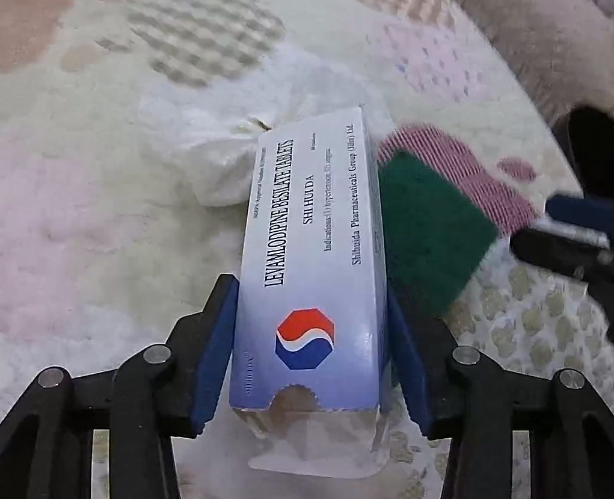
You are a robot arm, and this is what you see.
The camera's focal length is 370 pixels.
Comparing how far the surface at (x=55, y=213) and the surface at (x=346, y=212) are from the camera, the nearer is the surface at (x=346, y=212).
Measured from the camera, the surface at (x=411, y=440) is 6.1 inches away.
The distance from the surface at (x=341, y=74) to the crumpled white tissue located at (x=226, y=141) is 4.1 inches.
Of the crumpled white tissue located at (x=226, y=141) and the surface at (x=355, y=291), the one farther from the camera is the crumpled white tissue located at (x=226, y=141).
A straight line from the quilted table cover located at (x=76, y=141) to the surface at (x=355, y=291) would be 6.6 inches long.
The camera's distance to the surface at (x=341, y=74) is greater than its distance to the surface at (x=121, y=207) by 2.0 inches.
Measured from the camera, the quilted table cover located at (x=76, y=141) is 6.7 inches away.
